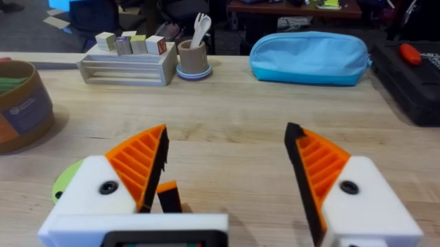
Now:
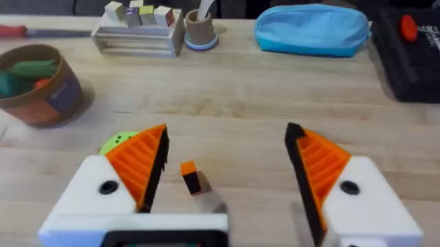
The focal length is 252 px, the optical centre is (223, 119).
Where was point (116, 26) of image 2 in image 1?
[105, 54]
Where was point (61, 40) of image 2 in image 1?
[46, 71]
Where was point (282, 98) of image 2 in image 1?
[284, 123]
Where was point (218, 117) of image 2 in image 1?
[210, 142]
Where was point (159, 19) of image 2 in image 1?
[150, 46]
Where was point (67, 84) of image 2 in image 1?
[34, 99]
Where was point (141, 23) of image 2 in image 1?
[131, 51]
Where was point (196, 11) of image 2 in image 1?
[190, 41]
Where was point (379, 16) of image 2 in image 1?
[376, 47]
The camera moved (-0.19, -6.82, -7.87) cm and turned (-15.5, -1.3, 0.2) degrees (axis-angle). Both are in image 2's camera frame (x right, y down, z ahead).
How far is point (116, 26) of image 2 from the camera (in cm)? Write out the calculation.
In image 1: (105, 54)
Lens distortion: small
With the camera's turn undone = (105, 54) rotated by (15.5, 1.3, -0.2) degrees = (98, -25)
Shift in y = -25 − 26 = -51 px
Pixels from centre = -25 − 119 = -144 px
Depth = (focal length × move down − pixels from centre × move ahead) ÷ shift = (252 × (-6.82) − (-144) × (-7.87)) ÷ (-51) = (-1718.64 − 1133.28) ÷ (-51) = -2851.92 ÷ (-51) = 55.9 cm
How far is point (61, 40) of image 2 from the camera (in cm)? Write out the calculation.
In image 1: (46, 71)
Lens distortion: small
With the camera's turn undone = (46, 71) rotated by (15.5, 1.3, -0.2) degrees = (38, -3)
Shift in y = -3 − 40 = -43 px
Pixels from centre = -3 − 119 = -122 px
Depth = (focal length × move down − pixels from centre × move ahead) ÷ shift = (252 × (-6.82) − (-122) × (-7.87)) ÷ (-43) = (-1718.64 − 960.14) ÷ (-43) = -2678.78 ÷ (-43) = 62.3 cm
